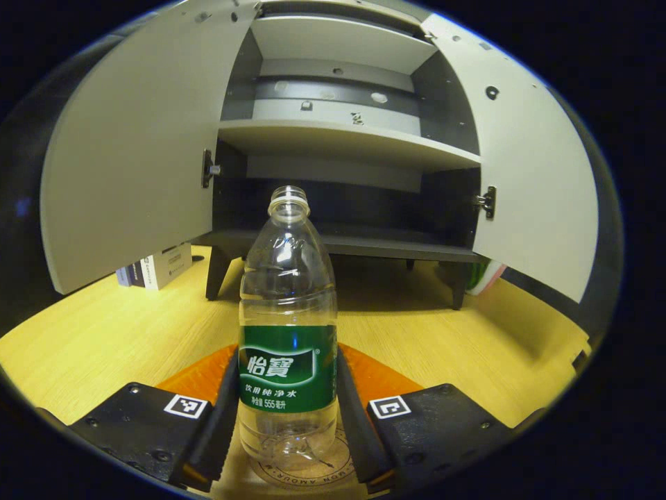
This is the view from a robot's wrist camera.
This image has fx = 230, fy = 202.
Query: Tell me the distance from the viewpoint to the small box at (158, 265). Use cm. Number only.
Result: 36.0
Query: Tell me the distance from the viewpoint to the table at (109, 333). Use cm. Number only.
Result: 18.7
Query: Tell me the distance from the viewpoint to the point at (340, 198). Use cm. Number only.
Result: 54.5
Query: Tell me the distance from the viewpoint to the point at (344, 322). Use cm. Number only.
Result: 36.0
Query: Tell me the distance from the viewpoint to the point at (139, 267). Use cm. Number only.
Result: 33.6
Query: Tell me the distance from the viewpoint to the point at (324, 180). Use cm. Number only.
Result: 52.7
